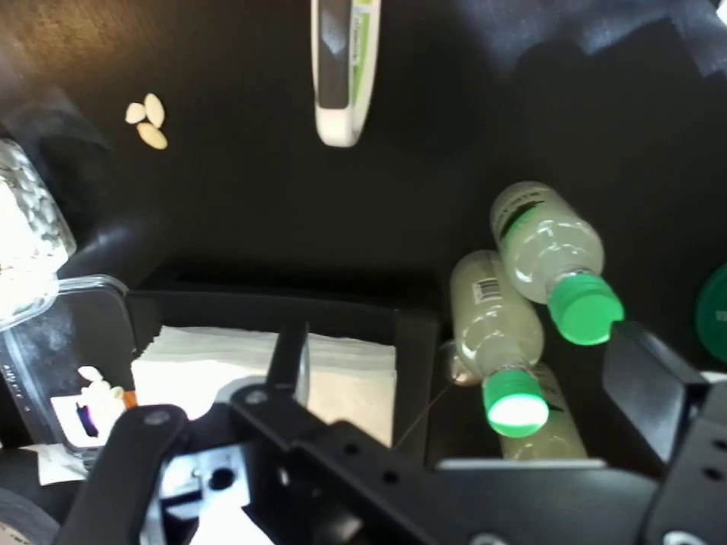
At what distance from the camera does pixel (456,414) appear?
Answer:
Looks like 43.4 centimetres.
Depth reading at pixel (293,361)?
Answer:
The camera is 13.1 centimetres from pixel (293,361).
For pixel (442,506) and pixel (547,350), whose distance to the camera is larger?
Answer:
Pixel (547,350), it's more distant.
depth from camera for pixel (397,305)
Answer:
Its depth is about 36.7 centimetres.
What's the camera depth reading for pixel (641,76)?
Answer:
I'd estimate 33.8 centimetres.
